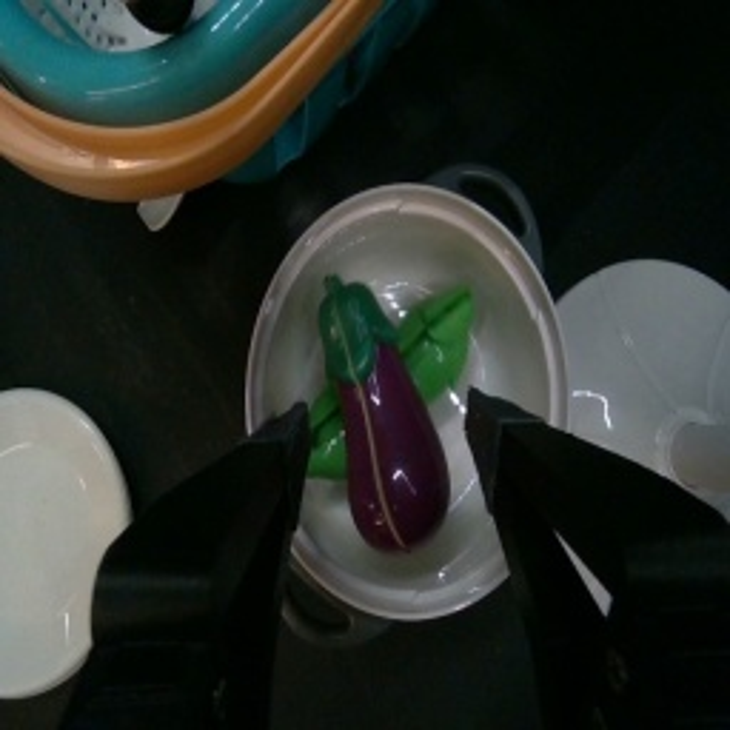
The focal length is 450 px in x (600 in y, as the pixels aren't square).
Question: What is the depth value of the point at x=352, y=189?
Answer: 9.0 inches.

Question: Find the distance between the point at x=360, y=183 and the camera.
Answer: 9.0 inches.

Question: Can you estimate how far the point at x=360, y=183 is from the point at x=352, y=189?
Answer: 0.2 inches.

